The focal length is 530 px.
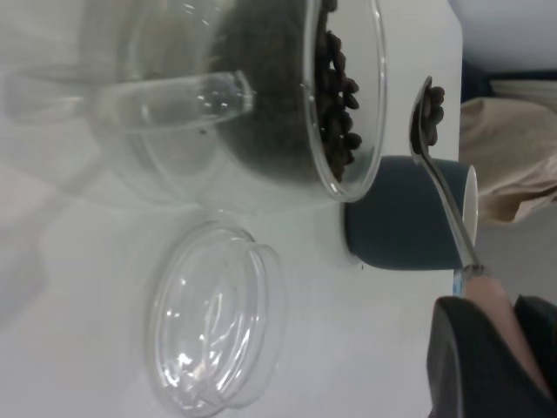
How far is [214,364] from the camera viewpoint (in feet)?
0.86

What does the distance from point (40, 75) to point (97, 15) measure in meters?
0.03

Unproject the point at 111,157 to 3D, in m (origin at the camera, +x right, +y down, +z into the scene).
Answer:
(-0.063, -0.021, 0.196)

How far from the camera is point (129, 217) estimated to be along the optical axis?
206 mm

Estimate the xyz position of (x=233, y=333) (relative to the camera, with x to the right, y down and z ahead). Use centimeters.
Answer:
(-2.6, 6.1, 27.6)

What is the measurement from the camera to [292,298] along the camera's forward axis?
1.116 ft

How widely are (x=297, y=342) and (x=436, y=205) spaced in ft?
0.45

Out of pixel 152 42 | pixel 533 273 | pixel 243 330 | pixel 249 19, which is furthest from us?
pixel 533 273

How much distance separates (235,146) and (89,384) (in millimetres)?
99

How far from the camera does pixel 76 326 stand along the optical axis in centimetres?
18.5

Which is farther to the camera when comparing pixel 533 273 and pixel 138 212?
pixel 533 273

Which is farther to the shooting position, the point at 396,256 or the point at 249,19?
the point at 396,256

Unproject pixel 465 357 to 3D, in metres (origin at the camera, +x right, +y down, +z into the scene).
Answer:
(0.035, 0.027, 0.103)

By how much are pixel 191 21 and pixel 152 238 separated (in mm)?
87

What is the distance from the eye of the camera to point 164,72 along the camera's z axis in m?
0.20

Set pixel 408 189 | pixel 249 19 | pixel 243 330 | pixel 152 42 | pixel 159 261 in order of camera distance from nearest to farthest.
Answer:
pixel 249 19
pixel 152 42
pixel 159 261
pixel 243 330
pixel 408 189

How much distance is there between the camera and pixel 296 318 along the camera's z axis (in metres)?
0.35

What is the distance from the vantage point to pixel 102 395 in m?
0.20

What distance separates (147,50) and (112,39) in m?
0.01

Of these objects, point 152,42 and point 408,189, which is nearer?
point 152,42

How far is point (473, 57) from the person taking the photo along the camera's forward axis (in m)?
1.12

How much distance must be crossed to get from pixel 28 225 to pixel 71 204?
0.02 m

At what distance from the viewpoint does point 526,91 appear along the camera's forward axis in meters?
1.22
